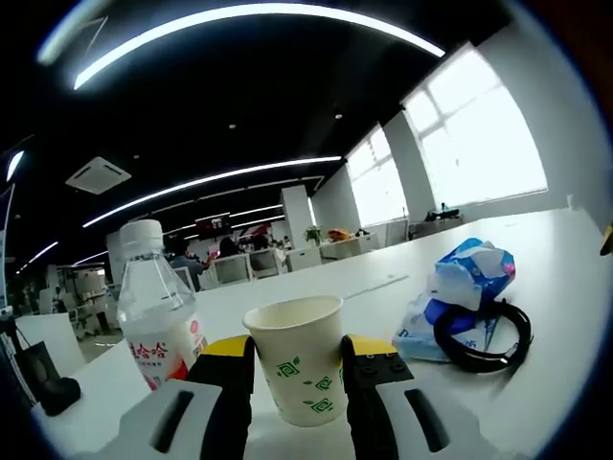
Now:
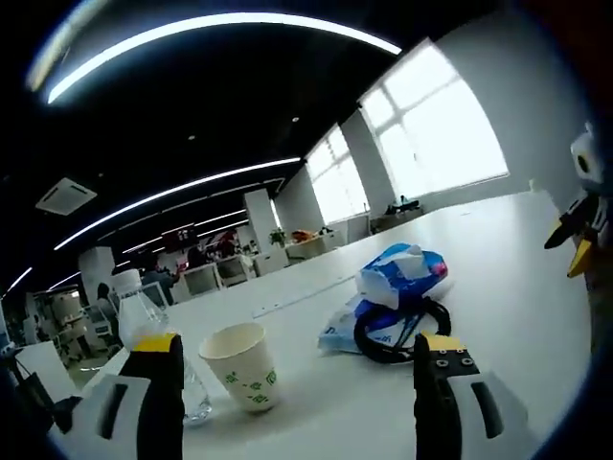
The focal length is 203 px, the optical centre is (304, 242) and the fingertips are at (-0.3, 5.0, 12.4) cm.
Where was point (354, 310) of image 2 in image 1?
[424, 311]
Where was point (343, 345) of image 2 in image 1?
[419, 351]
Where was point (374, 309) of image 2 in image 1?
[451, 309]
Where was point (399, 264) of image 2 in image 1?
[477, 259]
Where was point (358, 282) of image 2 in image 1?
[430, 277]
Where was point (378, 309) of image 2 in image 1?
[455, 309]
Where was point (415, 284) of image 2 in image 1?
[493, 283]
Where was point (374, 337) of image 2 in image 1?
[459, 341]
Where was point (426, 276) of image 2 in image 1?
[501, 276]
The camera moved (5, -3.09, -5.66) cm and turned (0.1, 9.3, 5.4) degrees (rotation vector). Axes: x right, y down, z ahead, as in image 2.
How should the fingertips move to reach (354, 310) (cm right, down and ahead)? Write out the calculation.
In image 1: (424, 311)
Lens distortion: too large to triangulate
Estimated depth ~ 30.8 cm
Right of the camera ~ 8.3 cm
Down from the camera ~ 11.2 cm
From the fingertips = (right, down, depth) - fingertips = (8.3, 11.2, 30.8) - (-0.3, 5.0, 12.4) = (8.6, 6.2, 18.4) cm
Would the fingertips close on that exact spot? no
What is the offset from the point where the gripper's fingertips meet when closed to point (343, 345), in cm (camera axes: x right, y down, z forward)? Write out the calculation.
In image 1: (419, 351)
Lens distortion: too large to triangulate
Estimated depth ~ 22.9 cm
Right of the camera ~ 5.0 cm
Down from the camera ~ 13.1 cm
From the fingertips = (right, down, depth) - fingertips = (5.0, 13.1, 22.9) - (-0.3, 5.0, 12.4) = (5.3, 8.1, 10.5) cm
Would the fingertips close on that exact spot? no
